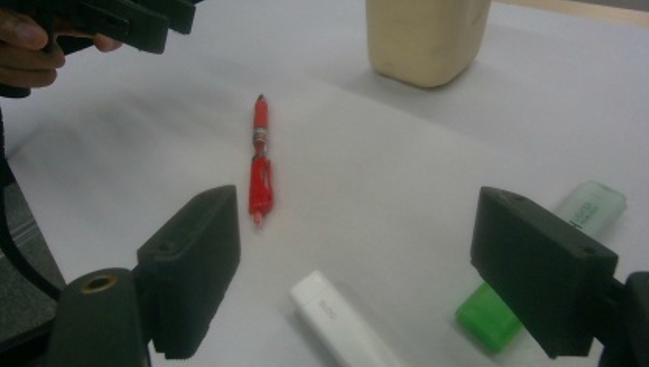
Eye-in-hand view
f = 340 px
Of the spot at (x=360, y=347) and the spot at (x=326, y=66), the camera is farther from the spot at (x=326, y=66).
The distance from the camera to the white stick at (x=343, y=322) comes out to 5.9 in.
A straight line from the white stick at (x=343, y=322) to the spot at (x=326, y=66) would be 10.7 in long.
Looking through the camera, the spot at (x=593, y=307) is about 2.6 in away.
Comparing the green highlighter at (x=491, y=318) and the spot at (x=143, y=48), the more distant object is the spot at (x=143, y=48).
